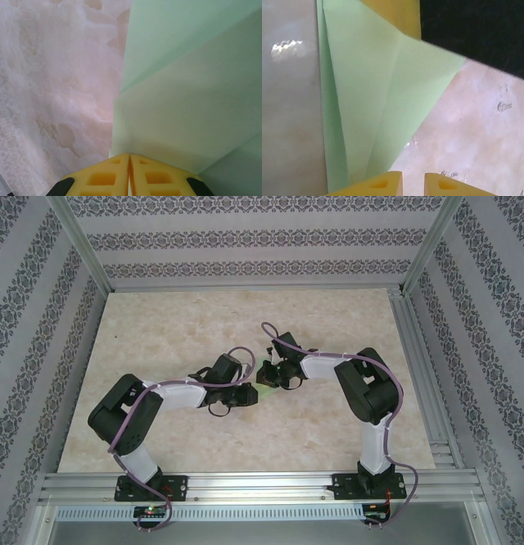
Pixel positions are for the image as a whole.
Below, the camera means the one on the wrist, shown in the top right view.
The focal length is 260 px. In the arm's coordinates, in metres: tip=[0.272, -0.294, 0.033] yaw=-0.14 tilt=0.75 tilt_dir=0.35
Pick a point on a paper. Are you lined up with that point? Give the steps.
Paper: at (377, 87)
Where the gripper would land if it went straight down: (385, 166)
Offset right in the picture ≈ -0.003 m
Offset up in the picture ≈ 0.033 m
Picture right, in the arm's axes = (cos(yaw), sin(yaw)) = (cos(-0.14), sin(-0.14)) = (0.990, -0.140)
Picture up, in the arm's axes = (-sin(yaw), cos(yaw)) = (0.140, 0.990)
Move = offset right × picture right + offset up × picture up = -0.003 × (0.990, -0.140) + 0.033 × (0.140, 0.990) = (0.002, 0.033) m
New position = tip + move = (0.272, -0.294) + (0.002, 0.033) = (0.274, -0.261) m
Distance to move = √(0.002² + 0.033²) = 0.033 m
Lined up (within 0.02 m)? 0.033 ≥ 0.02, so no
